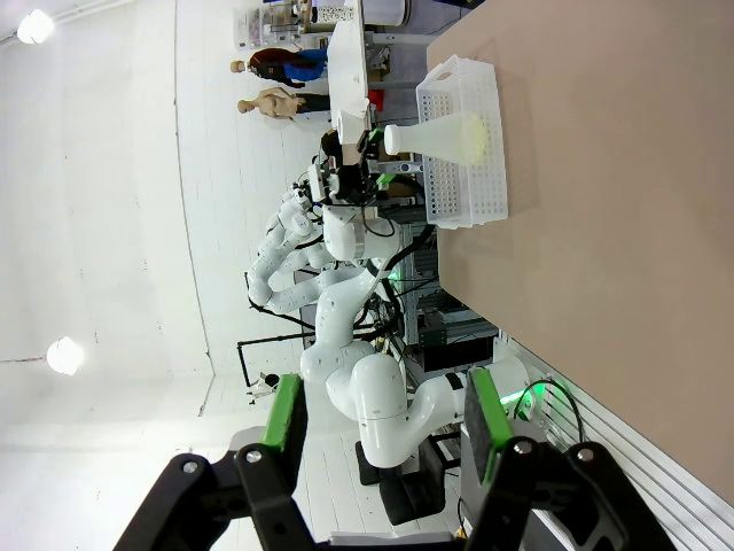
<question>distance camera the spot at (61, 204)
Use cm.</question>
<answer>387.8 centimeters.</answer>
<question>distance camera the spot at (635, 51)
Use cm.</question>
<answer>32.6 centimeters.</answer>
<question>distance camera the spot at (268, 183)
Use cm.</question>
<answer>447.9 centimeters.</answer>
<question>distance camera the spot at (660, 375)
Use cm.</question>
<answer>36.5 centimeters.</answer>
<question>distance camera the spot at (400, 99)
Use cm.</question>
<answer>355.7 centimeters.</answer>
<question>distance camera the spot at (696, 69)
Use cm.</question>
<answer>25.9 centimeters.</answer>
